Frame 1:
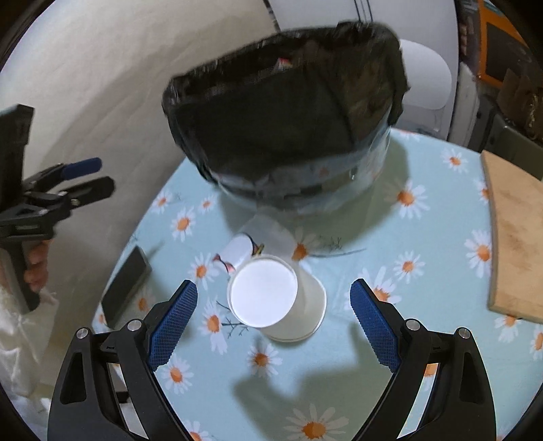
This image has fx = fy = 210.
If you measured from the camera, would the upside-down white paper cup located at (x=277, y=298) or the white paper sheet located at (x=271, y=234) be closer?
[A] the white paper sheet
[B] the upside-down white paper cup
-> B
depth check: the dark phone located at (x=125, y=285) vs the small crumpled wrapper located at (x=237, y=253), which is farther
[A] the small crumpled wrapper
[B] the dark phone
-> B
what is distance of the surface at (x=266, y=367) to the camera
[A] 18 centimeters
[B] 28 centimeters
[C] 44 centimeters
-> A
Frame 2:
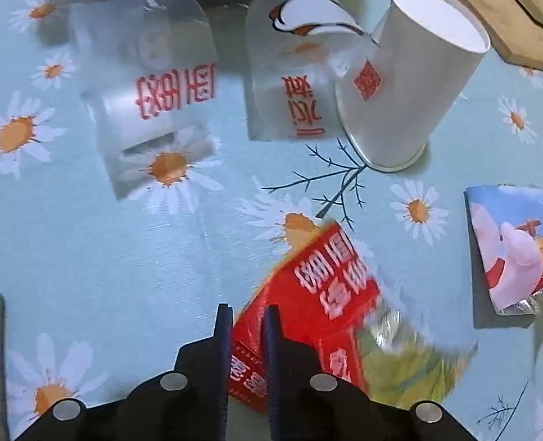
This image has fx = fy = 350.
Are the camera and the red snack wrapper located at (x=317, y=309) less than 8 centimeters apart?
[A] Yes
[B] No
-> B
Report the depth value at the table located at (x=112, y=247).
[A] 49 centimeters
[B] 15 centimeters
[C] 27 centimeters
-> B
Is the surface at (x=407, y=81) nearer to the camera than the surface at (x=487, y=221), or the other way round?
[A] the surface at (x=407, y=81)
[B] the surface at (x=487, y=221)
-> A
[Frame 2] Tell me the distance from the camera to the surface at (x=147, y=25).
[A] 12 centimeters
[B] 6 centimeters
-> A
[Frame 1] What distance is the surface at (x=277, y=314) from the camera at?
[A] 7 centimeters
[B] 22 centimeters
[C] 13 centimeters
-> C
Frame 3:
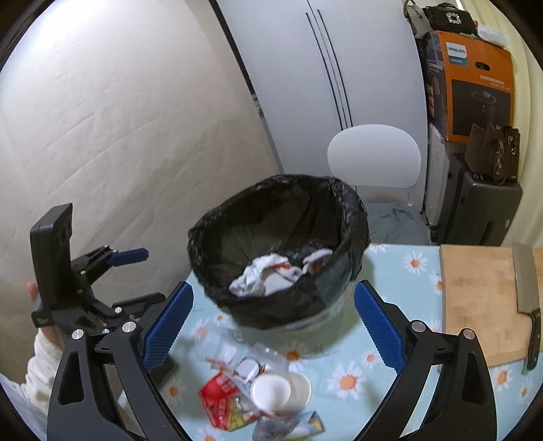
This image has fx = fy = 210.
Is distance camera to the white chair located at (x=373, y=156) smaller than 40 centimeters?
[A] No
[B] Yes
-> A
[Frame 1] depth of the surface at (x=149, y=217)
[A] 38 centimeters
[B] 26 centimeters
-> A
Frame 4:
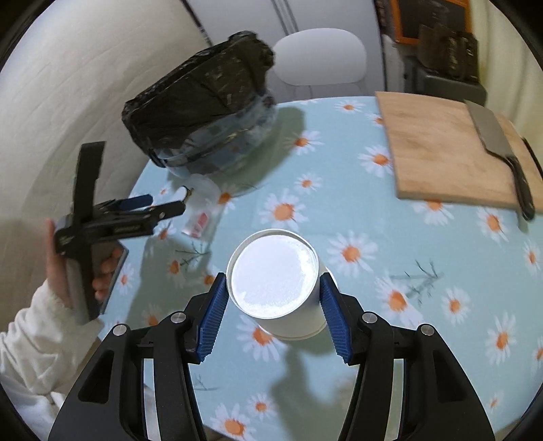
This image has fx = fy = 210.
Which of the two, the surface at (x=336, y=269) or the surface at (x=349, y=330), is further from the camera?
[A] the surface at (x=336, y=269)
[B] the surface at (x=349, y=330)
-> A
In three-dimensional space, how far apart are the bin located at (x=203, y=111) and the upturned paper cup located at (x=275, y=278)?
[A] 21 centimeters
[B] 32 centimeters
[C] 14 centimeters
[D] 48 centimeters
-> A
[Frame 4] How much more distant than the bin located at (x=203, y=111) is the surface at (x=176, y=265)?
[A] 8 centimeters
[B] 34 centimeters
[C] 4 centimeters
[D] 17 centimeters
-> A
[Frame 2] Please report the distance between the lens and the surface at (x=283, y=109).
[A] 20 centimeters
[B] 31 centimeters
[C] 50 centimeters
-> A
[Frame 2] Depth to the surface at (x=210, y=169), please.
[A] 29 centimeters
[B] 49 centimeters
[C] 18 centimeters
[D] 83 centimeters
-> C
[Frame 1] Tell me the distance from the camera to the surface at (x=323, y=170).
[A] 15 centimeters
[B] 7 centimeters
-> A
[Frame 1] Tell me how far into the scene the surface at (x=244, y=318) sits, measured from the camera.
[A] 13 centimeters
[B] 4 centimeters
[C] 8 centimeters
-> A
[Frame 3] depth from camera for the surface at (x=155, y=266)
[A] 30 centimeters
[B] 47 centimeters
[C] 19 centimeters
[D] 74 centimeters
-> B
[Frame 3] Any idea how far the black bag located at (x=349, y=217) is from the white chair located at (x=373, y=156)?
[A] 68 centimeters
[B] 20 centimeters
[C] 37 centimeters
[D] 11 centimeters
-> A
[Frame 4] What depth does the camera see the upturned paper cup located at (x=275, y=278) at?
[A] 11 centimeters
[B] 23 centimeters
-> A
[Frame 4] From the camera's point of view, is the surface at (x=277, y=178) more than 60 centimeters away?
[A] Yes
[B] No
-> B
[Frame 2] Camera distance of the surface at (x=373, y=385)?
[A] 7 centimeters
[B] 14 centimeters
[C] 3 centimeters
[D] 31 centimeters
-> B
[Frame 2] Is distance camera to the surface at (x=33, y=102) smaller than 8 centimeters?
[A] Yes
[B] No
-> B
